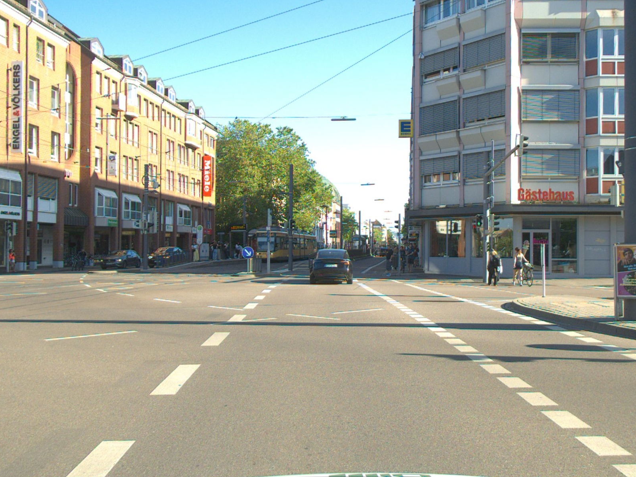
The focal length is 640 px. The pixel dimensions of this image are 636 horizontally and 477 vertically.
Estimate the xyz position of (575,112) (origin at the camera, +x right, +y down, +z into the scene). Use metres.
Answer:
(13.74, -6.42, 33.78)

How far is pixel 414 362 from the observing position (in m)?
8.05

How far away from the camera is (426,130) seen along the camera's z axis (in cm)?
3834

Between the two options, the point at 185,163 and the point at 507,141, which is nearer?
the point at 507,141

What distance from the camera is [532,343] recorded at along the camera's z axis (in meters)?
9.44

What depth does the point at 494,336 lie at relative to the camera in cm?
1039

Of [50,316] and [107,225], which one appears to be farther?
[107,225]

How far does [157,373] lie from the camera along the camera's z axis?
7.51 m

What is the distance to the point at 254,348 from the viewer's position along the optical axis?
9.30 metres

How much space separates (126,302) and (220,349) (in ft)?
33.0

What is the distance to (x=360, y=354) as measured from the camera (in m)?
8.62

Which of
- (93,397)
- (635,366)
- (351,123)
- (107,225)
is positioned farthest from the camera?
(107,225)

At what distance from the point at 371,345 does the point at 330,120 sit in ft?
115

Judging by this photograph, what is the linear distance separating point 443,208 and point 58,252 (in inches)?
1186

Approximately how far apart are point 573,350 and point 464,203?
1105 inches

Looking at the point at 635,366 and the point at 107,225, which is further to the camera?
the point at 107,225

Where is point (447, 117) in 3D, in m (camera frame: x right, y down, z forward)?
(7.54, -6.69, 37.03)

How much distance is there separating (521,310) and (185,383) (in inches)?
361

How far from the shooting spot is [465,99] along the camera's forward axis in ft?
118

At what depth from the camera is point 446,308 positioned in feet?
51.1

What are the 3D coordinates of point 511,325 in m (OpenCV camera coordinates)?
(3.51, 1.51, 11.55)

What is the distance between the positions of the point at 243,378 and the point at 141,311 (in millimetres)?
9501

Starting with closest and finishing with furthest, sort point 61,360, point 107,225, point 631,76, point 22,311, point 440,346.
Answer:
point 61,360
point 440,346
point 631,76
point 22,311
point 107,225
